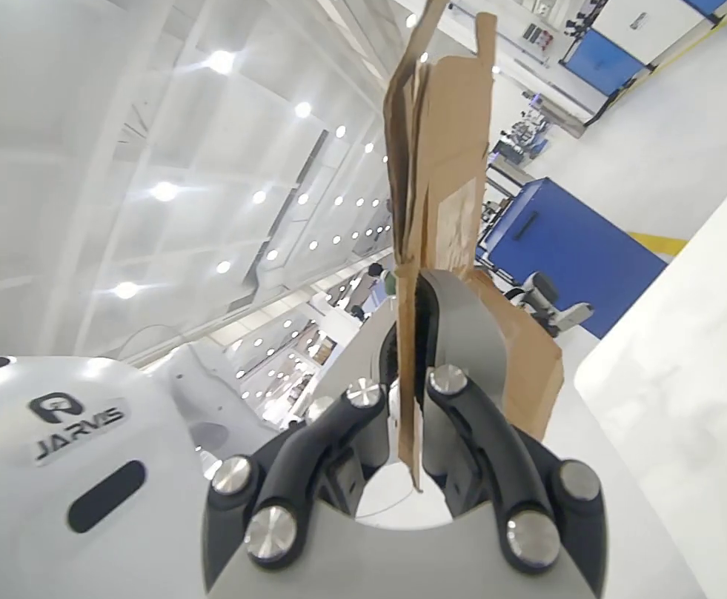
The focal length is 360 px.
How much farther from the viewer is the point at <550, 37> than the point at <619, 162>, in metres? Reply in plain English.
It's 1.85 metres farther away.
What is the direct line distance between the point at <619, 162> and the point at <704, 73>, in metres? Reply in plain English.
Just about 0.99 metres.
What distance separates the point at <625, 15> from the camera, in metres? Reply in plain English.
The point at <625, 15> sits about 3.91 metres away.
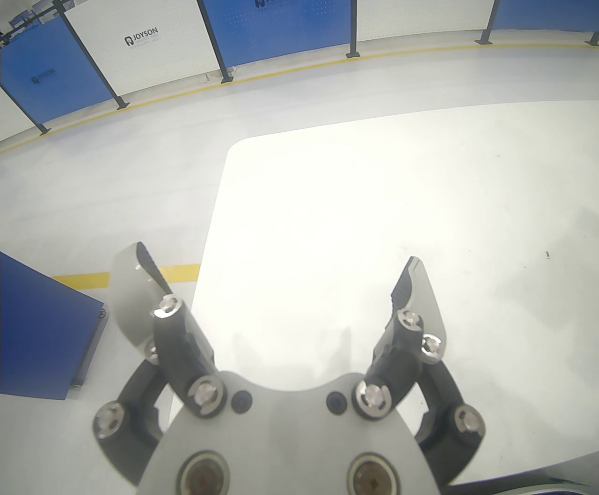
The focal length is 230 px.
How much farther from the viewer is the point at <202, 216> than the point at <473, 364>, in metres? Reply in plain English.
It's 1.22 metres farther away.
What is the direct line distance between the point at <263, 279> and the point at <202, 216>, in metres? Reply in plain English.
Just about 1.27 metres.
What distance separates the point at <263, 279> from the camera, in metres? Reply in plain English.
The point at <263, 279> sits about 0.31 metres away.
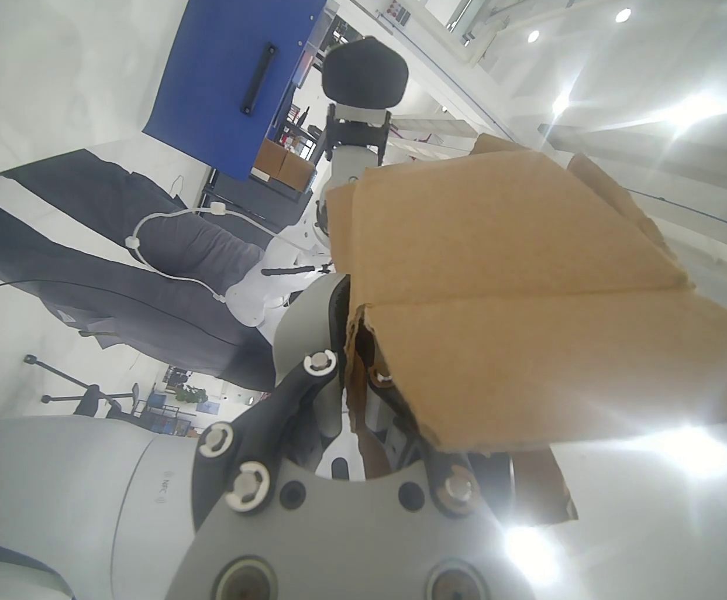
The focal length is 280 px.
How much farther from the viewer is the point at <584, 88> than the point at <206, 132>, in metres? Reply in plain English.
It's 3.96 metres farther away.
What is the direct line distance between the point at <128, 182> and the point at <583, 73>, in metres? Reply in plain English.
Just about 6.71 metres.
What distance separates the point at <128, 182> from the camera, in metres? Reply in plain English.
The point at <128, 182> sits about 0.72 metres away.
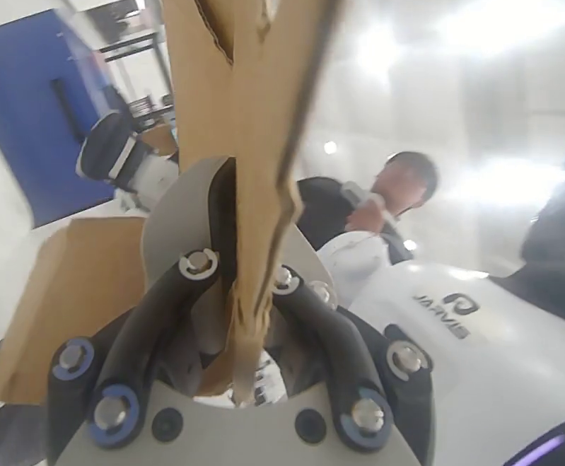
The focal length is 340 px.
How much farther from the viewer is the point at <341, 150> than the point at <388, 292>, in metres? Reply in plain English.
It's 6.19 metres farther away.
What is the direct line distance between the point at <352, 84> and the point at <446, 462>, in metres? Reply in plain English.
Just about 6.51 metres.
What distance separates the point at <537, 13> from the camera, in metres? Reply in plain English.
The point at <537, 13> sits about 3.55 metres away.
